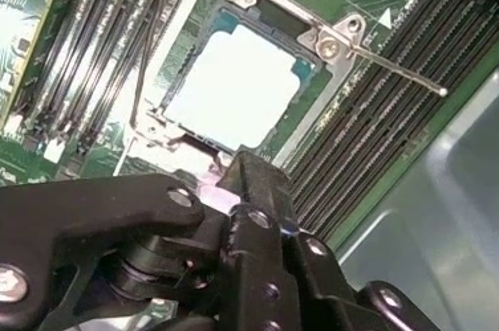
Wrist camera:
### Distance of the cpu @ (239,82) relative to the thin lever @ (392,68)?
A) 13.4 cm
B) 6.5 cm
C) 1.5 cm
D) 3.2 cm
B)

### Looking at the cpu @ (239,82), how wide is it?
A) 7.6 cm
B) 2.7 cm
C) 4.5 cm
C)

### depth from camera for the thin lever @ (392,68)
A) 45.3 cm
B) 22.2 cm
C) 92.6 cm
B)

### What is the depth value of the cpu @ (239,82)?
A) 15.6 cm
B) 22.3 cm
B)

